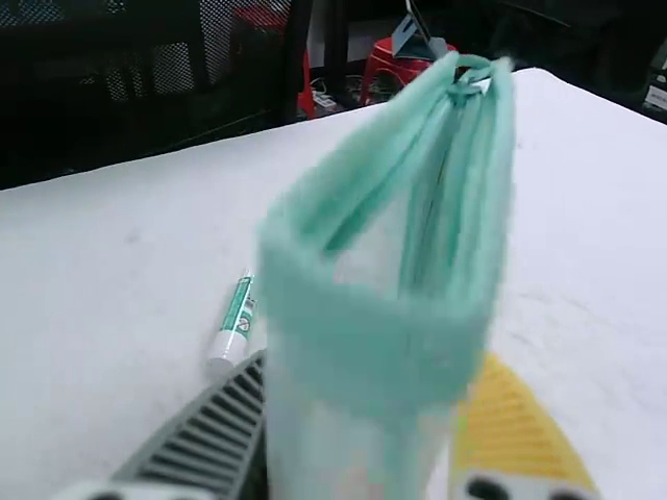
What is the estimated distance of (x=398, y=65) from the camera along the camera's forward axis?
195.2 cm

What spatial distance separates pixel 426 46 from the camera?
6.195 feet

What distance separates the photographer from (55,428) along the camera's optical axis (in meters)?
0.263

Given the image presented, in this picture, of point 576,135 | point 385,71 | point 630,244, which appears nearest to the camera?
point 630,244

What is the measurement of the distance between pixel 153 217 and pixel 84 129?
0.227 meters

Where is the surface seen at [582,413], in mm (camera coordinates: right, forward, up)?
(149, 283, -98)

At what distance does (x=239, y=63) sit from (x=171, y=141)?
13.3 centimetres

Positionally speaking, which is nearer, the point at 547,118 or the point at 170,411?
the point at 170,411

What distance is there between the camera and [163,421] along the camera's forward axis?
269mm

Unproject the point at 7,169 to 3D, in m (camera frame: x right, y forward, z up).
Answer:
(-0.389, 0.562, 0.095)

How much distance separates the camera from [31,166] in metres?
0.565

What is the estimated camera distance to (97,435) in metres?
0.261

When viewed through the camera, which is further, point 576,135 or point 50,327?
point 576,135

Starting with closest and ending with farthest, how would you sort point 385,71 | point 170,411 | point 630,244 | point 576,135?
point 170,411
point 630,244
point 576,135
point 385,71

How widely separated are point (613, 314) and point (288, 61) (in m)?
0.473

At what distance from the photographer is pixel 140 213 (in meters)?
0.408

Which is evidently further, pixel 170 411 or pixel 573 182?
pixel 573 182

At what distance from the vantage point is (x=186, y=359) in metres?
0.300

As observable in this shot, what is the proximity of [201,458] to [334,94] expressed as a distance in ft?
7.671

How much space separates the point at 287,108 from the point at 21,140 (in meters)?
0.327

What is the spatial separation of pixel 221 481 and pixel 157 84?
531 millimetres

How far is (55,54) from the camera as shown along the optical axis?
0.471m

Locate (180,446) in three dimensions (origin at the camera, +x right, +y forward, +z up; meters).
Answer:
(-0.038, 0.116, -0.048)
